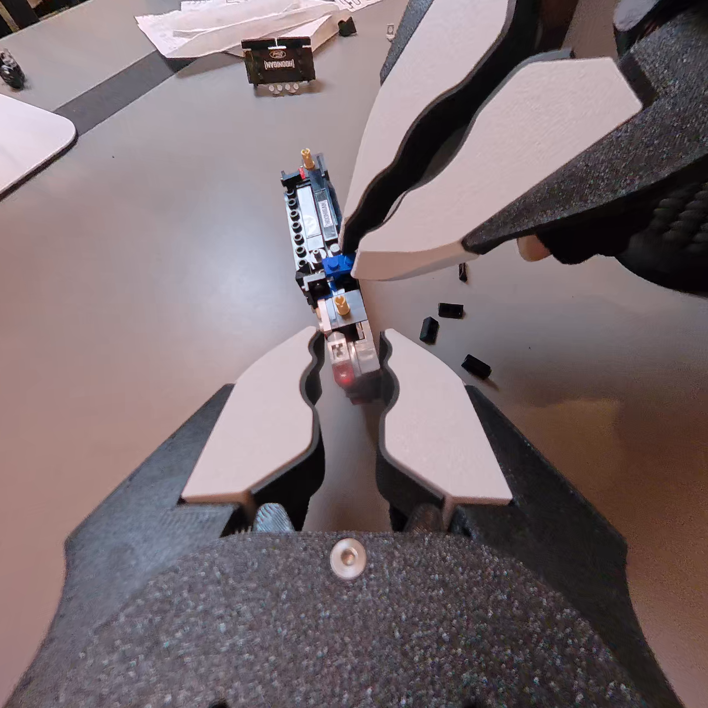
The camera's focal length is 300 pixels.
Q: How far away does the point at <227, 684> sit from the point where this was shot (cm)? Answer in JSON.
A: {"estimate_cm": 3.7}
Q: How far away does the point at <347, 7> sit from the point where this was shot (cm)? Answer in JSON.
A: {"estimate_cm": 37.4}
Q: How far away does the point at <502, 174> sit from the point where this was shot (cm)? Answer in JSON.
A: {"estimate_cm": 7.4}
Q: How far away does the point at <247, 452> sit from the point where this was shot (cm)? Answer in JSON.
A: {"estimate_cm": 7.1}
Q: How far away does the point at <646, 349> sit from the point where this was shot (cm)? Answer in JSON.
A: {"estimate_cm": 19.7}
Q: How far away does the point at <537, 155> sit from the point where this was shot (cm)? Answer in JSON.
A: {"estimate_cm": 6.8}
